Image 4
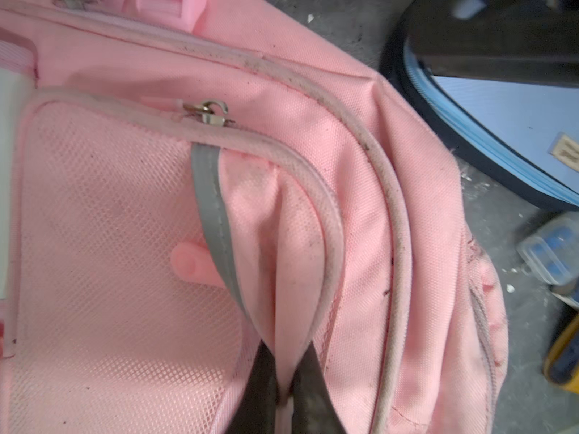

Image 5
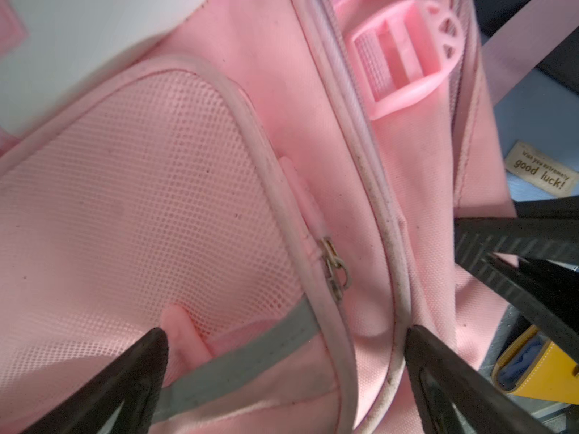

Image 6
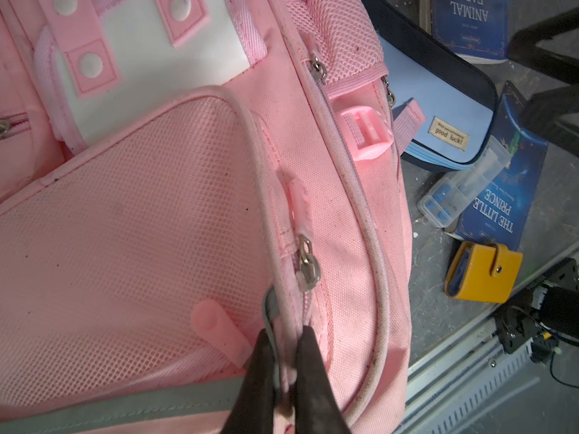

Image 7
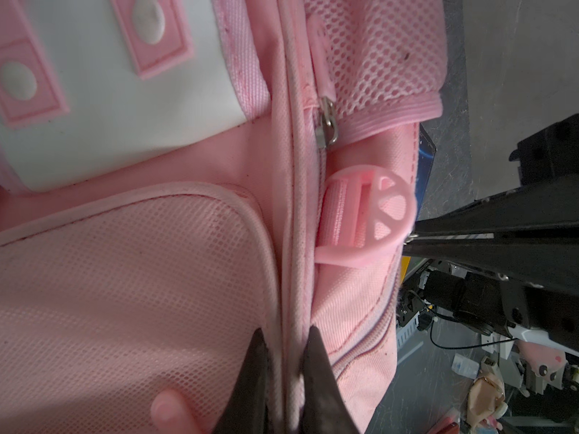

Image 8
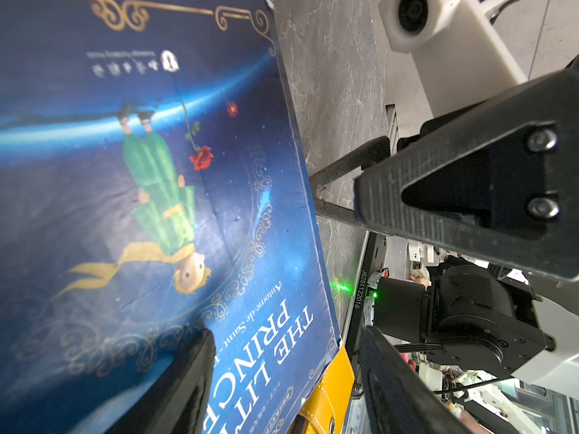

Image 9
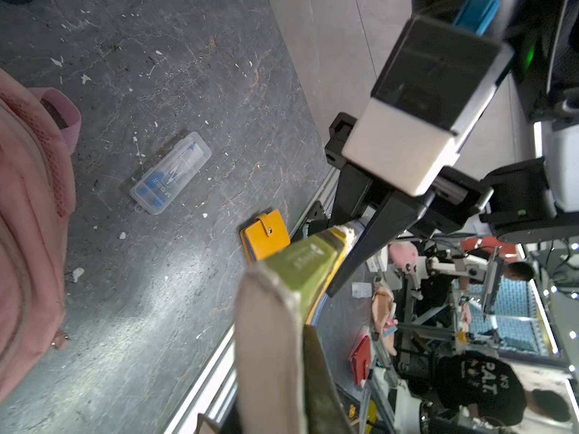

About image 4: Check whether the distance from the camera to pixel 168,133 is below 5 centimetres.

no

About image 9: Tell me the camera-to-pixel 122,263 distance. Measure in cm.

27.3 centimetres

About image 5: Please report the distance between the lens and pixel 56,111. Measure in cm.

8.5 centimetres

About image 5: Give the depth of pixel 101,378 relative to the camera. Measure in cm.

6.7 centimetres

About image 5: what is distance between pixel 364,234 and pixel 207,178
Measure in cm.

5.6 centimetres

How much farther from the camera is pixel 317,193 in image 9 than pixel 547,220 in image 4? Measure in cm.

40.6 centimetres

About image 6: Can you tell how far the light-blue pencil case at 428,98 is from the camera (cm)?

26.3 centimetres

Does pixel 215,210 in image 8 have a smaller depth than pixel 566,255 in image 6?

yes

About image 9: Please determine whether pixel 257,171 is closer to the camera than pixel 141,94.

no

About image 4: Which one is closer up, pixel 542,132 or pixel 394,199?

pixel 394,199

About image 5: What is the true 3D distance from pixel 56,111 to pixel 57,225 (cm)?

4.0 centimetres

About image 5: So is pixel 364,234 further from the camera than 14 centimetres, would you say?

no

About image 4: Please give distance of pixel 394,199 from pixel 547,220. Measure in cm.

25.7 centimetres

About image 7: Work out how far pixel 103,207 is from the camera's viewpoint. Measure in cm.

8.6 centimetres

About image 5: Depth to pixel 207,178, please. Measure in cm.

8.0 centimetres

